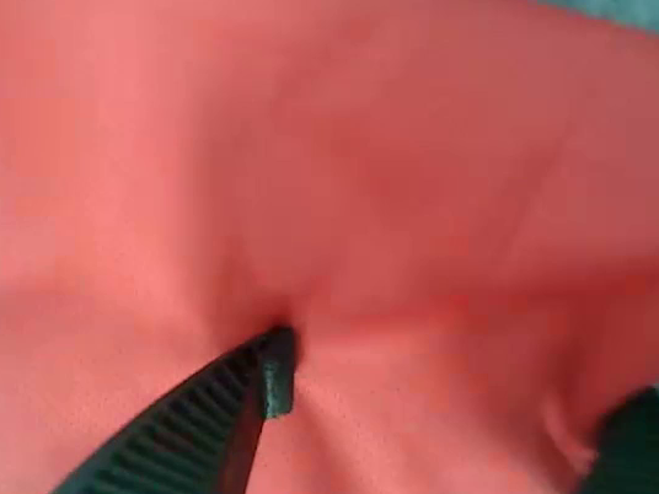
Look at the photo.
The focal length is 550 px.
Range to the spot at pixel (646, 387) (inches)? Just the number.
4.3
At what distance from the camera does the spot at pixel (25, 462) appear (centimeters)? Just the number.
13.6
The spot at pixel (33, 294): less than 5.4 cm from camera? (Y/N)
N
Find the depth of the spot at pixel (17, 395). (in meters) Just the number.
0.132
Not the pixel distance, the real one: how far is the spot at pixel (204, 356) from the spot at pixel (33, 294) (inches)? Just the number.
1.7
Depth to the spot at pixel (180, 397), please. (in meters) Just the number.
0.101
